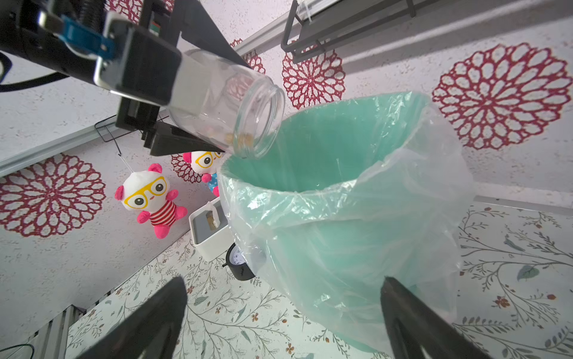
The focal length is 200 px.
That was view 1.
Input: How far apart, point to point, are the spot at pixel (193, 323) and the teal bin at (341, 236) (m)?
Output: My estimate is 0.405 m.
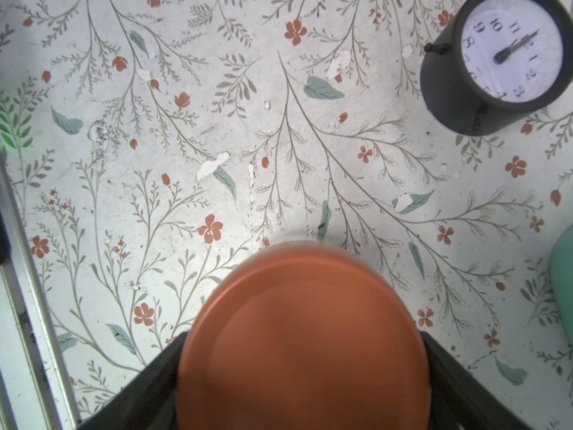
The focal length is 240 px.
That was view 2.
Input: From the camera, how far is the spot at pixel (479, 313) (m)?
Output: About 0.180 m.
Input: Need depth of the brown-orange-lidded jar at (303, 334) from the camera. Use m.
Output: The brown-orange-lidded jar at (303, 334) sits about 0.071 m away.
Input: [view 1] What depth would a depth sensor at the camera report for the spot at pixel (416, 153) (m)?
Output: It's 0.139 m away.
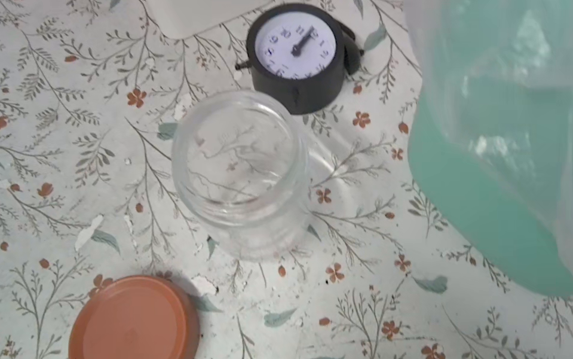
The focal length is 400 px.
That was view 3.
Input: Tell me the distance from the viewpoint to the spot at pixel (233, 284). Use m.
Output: That's 0.318 m.
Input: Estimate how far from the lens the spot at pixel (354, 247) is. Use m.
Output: Depth: 0.320 m.
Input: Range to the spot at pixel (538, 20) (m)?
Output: Approximately 0.128 m.
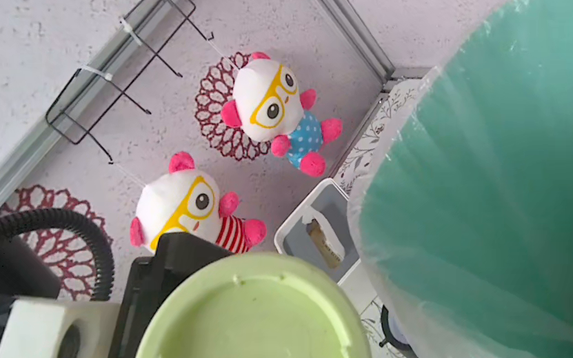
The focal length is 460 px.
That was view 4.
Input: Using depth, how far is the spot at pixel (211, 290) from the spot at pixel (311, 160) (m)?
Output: Approximately 0.641 m.
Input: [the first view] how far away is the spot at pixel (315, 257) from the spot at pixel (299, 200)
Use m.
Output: Roughly 0.051 m in a straight line.
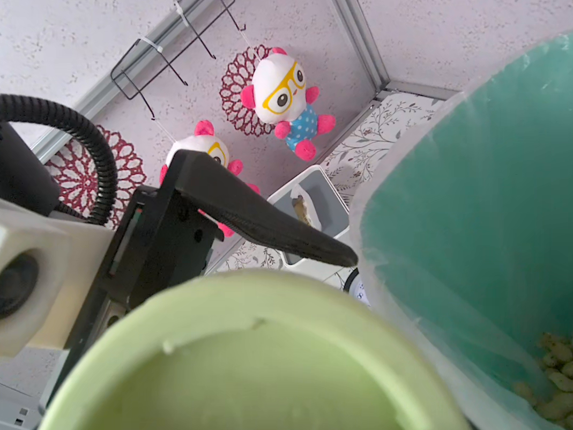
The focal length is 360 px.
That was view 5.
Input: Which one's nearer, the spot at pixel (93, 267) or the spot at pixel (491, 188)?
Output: The spot at pixel (93, 267) is nearer the lens.
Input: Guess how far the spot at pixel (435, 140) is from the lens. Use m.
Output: It's roughly 0.257 m from the lens.
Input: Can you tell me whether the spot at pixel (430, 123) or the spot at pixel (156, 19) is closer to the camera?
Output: I'd say the spot at pixel (430, 123).
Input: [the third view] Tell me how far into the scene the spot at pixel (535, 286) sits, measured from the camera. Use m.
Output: Approximately 0.271 m.
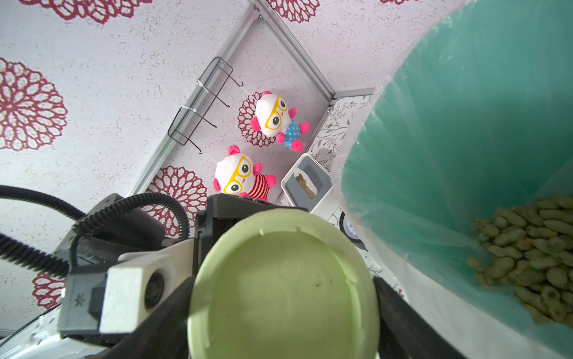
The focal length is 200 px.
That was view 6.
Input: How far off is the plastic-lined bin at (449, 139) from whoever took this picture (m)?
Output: About 0.225 m.
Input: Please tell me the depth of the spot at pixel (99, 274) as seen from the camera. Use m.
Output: Looks like 0.104 m.
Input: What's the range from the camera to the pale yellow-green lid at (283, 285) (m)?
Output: Maybe 0.084 m.
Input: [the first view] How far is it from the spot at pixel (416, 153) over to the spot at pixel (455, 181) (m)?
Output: 0.036 m or so.
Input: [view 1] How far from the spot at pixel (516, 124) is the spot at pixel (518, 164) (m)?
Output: Straight line: 0.073 m.
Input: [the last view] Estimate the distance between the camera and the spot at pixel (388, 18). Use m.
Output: Looks like 0.433 m.
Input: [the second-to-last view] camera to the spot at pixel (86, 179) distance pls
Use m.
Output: The camera is 0.642 m from the spot at pixel (86, 179).
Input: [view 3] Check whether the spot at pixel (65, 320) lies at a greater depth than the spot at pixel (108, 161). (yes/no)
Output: no
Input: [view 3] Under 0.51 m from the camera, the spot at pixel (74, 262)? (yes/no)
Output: yes
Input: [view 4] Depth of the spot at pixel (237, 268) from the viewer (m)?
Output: About 0.155 m from the camera.
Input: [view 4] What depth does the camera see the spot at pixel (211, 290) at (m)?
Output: Depth: 0.154 m.
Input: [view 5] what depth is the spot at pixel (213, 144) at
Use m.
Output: I'd say 0.628 m.
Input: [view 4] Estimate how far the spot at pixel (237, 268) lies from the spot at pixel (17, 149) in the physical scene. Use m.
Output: I get 0.592 m.
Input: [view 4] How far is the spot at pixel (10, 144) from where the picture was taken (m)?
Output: It's 0.660 m away.
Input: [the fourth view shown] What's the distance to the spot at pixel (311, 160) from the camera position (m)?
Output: 0.788 m, roughly.
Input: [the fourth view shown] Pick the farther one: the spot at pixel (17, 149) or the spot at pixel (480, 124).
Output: That's the spot at pixel (17, 149).
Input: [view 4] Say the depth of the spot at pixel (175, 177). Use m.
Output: Maybe 0.676 m.
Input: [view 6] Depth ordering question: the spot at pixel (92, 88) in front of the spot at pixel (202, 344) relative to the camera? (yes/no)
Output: no
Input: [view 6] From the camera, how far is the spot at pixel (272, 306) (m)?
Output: Roughly 0.082 m from the viewpoint.
